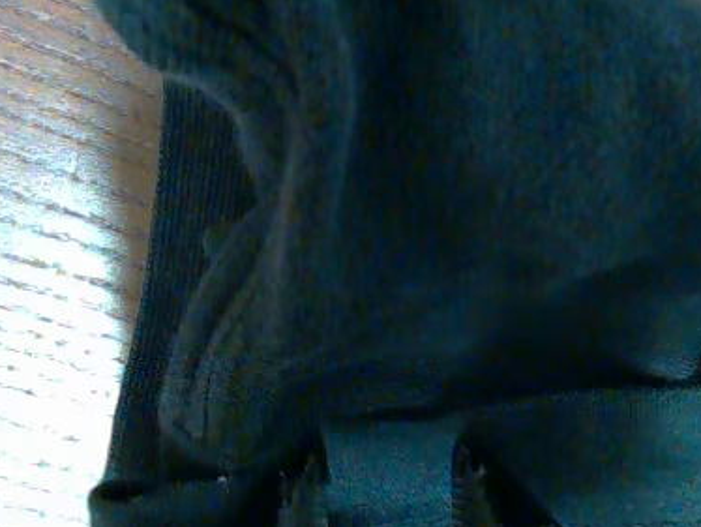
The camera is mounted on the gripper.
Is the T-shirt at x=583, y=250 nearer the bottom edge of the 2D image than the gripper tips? No.
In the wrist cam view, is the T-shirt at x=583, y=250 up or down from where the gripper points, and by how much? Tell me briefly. You need 3.3 centimetres up.
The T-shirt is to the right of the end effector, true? yes
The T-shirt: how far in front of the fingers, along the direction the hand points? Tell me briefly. Approximately 1.3 centimetres.
